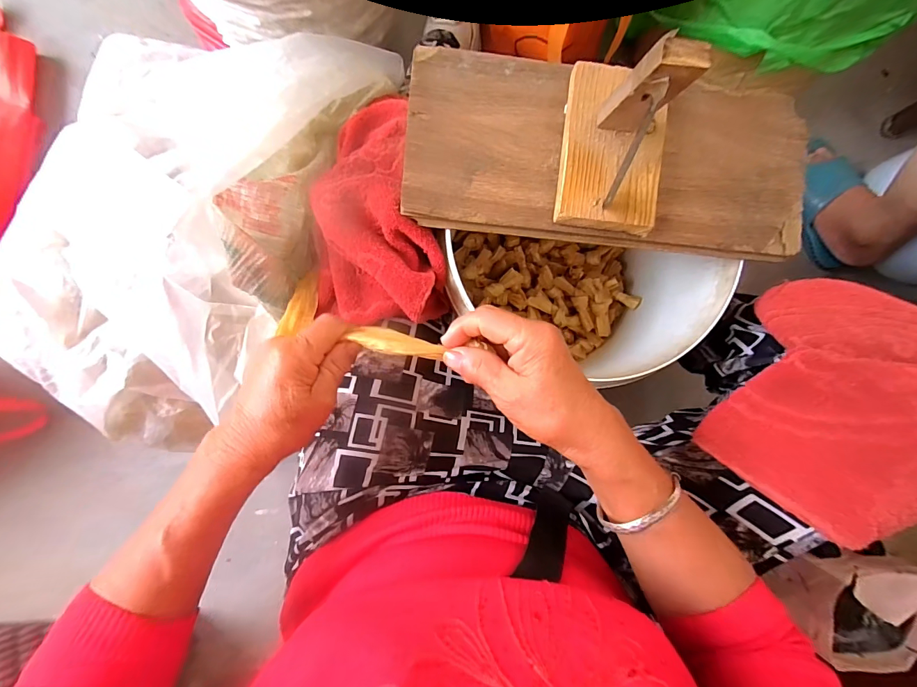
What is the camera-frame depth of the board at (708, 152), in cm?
31.9
